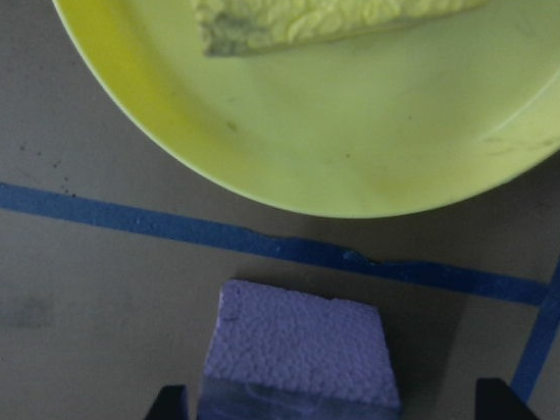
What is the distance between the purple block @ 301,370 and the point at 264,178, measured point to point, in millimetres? 60 mm
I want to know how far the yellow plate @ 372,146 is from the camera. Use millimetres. 158 mm
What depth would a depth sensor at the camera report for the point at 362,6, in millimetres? 99 mm
